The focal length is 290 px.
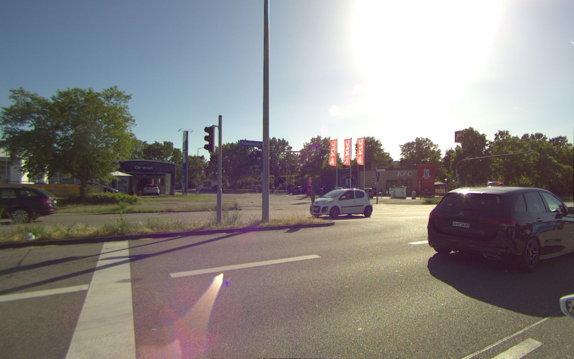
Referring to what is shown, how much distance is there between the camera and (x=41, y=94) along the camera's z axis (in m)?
20.8

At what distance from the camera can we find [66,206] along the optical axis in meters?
12.9

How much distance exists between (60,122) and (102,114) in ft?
8.48

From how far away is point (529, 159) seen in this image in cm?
5293

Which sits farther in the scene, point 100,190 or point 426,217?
point 100,190

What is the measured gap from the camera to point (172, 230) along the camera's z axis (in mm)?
8238

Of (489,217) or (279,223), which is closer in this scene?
(489,217)

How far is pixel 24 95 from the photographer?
20077mm

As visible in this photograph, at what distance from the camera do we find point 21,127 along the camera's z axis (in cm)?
2123

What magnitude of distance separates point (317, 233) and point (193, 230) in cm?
355

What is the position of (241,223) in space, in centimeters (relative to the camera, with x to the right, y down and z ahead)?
(-152, 129, 943)

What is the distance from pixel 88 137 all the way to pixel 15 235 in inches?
654

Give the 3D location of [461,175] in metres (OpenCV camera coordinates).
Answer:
(27.04, -0.91, 46.18)

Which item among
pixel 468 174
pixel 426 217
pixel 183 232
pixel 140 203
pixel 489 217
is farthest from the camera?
pixel 468 174

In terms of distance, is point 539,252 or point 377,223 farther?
point 377,223

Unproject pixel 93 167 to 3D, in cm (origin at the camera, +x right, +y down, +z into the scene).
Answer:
(-1558, -108, 2341)

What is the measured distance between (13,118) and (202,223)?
1785 cm

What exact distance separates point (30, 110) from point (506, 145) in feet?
218

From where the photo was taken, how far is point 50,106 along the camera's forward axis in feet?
67.0

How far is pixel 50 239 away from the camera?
22.3ft

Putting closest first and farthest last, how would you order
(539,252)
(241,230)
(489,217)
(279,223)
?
(489,217)
(539,252)
(241,230)
(279,223)

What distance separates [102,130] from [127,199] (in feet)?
18.4

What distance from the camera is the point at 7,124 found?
20.1 meters
